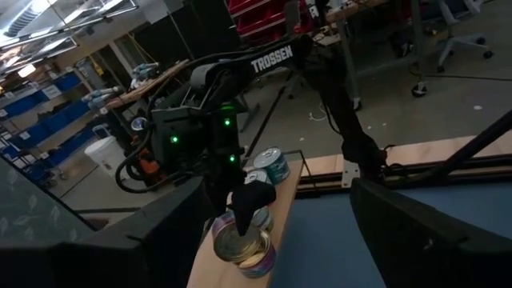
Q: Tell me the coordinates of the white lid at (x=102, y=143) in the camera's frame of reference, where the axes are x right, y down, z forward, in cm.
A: (-203.4, -3.6, 335.7)
